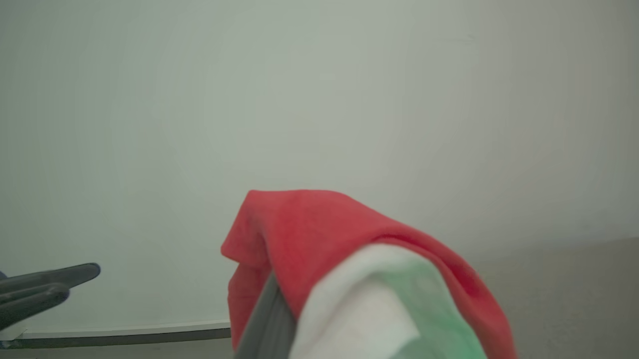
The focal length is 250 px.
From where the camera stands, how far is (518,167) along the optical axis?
2.193 feet

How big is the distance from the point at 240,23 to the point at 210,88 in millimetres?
168

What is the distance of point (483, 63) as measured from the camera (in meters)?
0.60

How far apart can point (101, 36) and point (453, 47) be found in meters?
0.86

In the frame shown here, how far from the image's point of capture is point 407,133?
64.1cm

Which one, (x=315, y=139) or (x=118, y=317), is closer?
(x=315, y=139)

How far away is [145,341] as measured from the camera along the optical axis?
0.77m

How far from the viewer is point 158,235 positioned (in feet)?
2.27

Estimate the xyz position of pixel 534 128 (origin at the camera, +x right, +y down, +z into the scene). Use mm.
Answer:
(590, -194, 642)

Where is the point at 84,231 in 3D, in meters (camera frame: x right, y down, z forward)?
(-0.676, 0.091, 0.680)

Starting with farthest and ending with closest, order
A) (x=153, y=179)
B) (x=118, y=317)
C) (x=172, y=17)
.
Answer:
(x=118, y=317) > (x=153, y=179) > (x=172, y=17)

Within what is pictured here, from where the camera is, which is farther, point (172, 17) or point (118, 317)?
point (118, 317)

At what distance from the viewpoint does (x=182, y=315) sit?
760mm

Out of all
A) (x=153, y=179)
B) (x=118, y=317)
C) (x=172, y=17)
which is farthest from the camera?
(x=118, y=317)

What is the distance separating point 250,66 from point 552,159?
2.836ft

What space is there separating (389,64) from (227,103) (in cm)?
41.5

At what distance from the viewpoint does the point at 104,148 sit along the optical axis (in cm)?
62.6

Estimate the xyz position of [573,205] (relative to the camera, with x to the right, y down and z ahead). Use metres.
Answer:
(0.775, 0.016, 0.702)

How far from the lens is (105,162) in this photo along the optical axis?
25.03 inches

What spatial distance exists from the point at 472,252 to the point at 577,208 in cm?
34.9

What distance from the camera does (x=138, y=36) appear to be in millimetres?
562

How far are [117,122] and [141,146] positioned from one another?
0.270 ft
